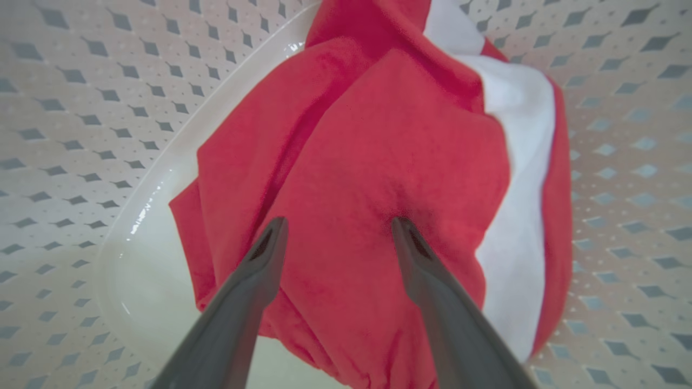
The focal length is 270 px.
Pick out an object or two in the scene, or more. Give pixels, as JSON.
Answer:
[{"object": "basket", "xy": [81, 108]}, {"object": "red garment", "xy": [378, 162]}]

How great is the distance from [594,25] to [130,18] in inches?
7.31

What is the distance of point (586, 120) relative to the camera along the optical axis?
0.115 m

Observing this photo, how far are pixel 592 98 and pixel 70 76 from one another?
221 mm

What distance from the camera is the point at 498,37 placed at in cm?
11.8

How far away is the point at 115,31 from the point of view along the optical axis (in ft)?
0.339

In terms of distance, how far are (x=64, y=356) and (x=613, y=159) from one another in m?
0.279

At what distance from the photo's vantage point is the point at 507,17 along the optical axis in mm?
110

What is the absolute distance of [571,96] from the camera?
0.115 metres

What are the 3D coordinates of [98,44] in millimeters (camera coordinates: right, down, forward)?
(-102, -67, 101)

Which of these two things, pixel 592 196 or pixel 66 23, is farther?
pixel 592 196

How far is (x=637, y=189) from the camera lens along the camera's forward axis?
0.330 feet

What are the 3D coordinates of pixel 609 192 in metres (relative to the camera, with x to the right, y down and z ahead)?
(0.117, -0.007, 0.111)

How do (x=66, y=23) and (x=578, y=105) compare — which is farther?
(x=578, y=105)

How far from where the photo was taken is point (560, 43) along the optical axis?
10.4 centimetres

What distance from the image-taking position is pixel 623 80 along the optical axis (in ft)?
0.314

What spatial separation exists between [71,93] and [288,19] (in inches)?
4.73
